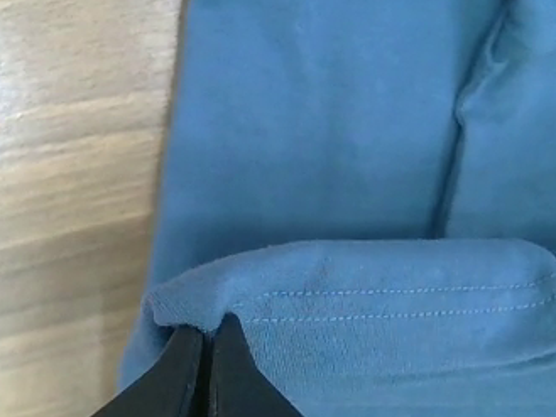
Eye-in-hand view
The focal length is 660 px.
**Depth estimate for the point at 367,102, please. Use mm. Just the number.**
213

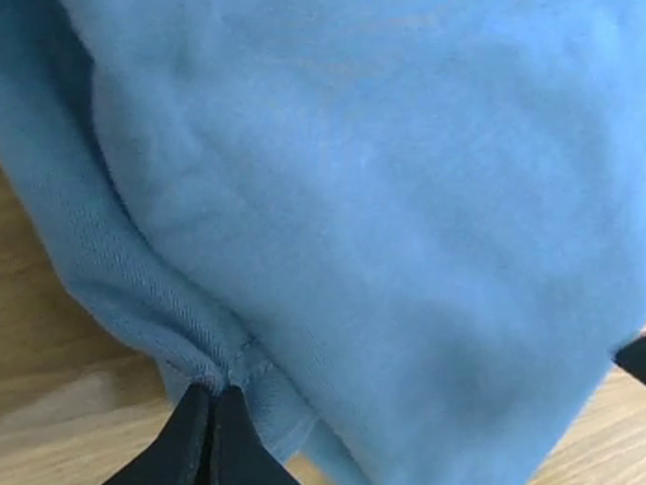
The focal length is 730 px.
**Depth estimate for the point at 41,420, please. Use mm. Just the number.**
147

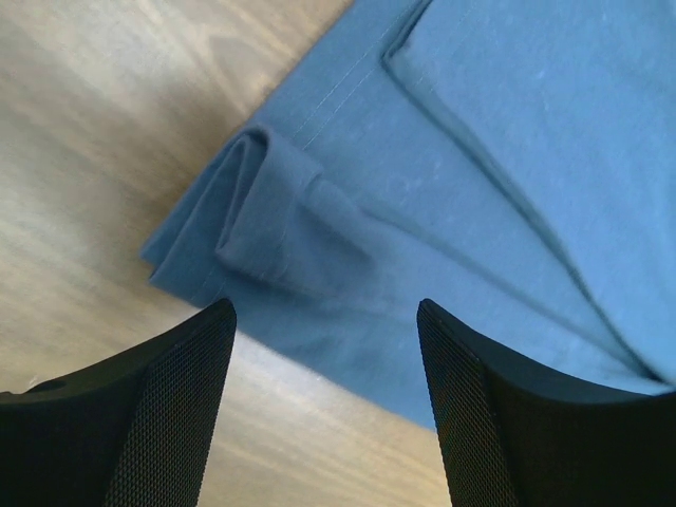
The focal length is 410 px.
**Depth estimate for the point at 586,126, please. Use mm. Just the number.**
208

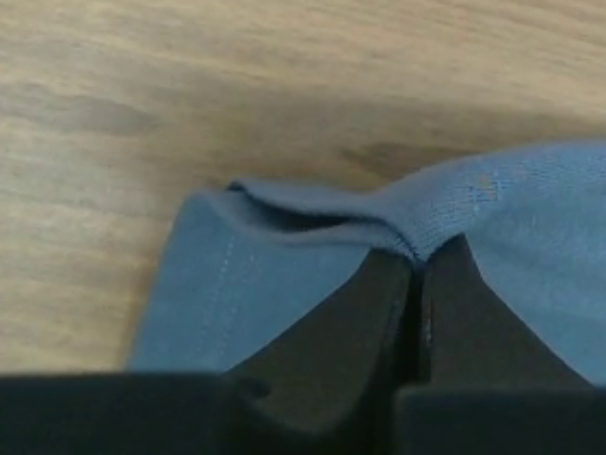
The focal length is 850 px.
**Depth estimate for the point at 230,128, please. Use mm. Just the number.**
229

